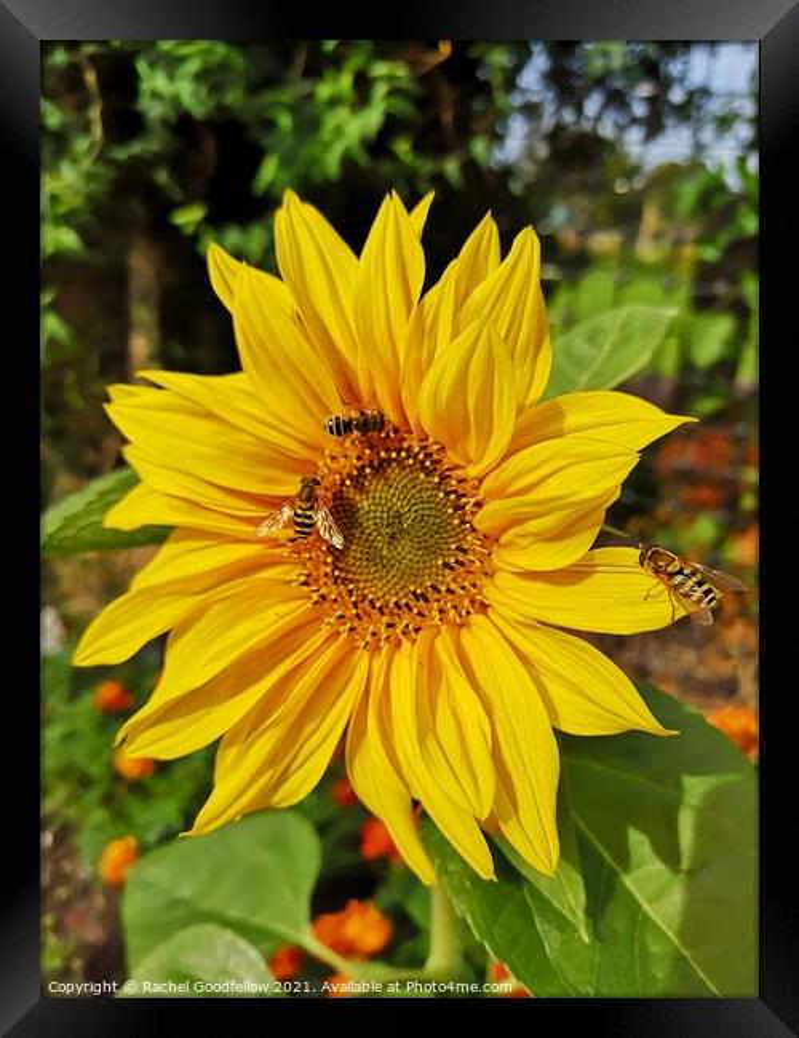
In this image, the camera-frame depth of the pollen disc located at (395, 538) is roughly 21.4 cm.
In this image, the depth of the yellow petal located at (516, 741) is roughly 20.4 cm.
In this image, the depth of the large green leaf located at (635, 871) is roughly 22.2 cm.
